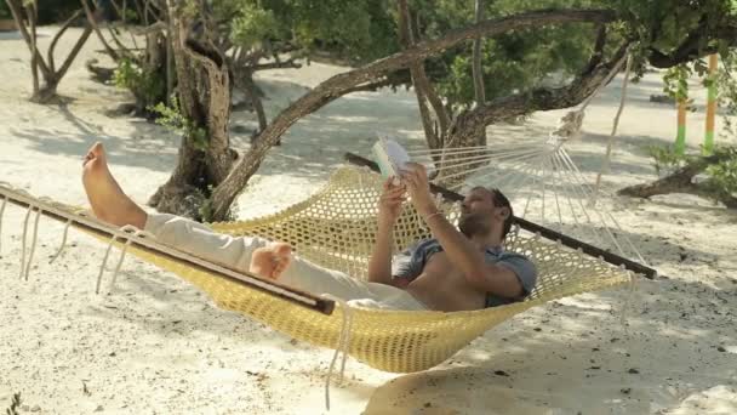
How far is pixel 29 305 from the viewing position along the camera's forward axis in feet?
10.8

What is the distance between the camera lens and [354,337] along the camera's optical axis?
2.34 metres

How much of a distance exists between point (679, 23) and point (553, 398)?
1.35 m

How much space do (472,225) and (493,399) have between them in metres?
0.52

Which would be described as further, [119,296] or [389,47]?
[389,47]

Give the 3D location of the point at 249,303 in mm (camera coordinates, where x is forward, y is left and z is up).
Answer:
(2326, 262, -211)

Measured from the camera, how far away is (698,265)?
4.10m

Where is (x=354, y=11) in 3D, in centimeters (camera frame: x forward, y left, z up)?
(507, 7, 93)

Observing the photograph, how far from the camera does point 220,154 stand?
4371mm

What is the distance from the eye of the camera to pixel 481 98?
457 centimetres

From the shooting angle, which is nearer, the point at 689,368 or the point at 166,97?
the point at 689,368

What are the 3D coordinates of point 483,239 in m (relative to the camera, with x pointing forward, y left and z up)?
(2.86, -0.31, -0.09)

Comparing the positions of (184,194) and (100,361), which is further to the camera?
(184,194)

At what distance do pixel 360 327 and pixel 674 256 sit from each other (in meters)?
2.33

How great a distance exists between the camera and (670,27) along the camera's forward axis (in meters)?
3.24

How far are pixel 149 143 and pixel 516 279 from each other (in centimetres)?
457

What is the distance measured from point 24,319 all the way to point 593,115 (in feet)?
24.3

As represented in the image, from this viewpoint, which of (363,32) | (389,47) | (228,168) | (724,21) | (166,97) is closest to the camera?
(724,21)

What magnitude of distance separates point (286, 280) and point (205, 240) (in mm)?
225

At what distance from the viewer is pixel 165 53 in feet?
26.0

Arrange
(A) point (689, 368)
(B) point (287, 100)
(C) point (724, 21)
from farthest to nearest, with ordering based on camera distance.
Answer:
(B) point (287, 100)
(C) point (724, 21)
(A) point (689, 368)

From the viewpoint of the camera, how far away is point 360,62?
23.9 ft

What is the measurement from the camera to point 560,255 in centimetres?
300
